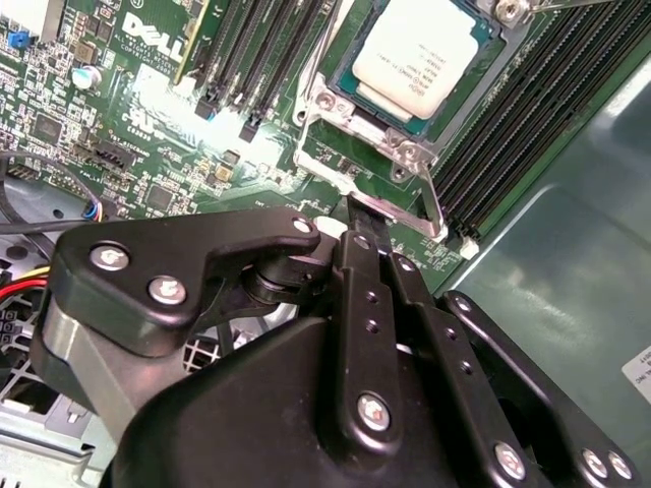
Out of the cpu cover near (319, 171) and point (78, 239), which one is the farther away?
The cpu cover near (319, 171).

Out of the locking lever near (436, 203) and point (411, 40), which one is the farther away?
The locking lever near (436, 203).

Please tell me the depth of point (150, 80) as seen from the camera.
Approx. 0.180 metres.

